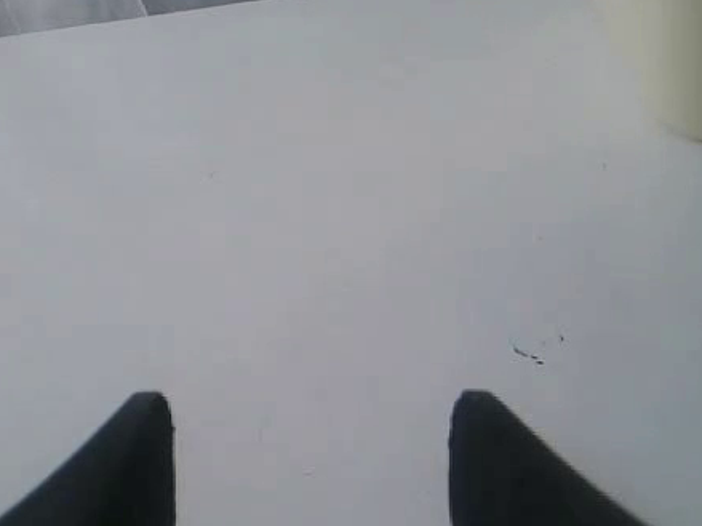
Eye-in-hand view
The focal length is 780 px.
Query: what depth is the spot at (327, 48) at
a. 31.2cm
b. 62.4cm
c. 15.6cm
Result: b
Query: what depth is the circle bin at (694, 2) at
a. 56.8cm
b. 90.1cm
c. 35.9cm
Result: c
Query: what depth is the spot at (358, 87) at
a. 182.9cm
b. 55.2cm
c. 30.3cm
d. 100.4cm
Result: b
Query: what depth is the spot at (488, 517) at
a. 17.4cm
b. 10.1cm
Result: b
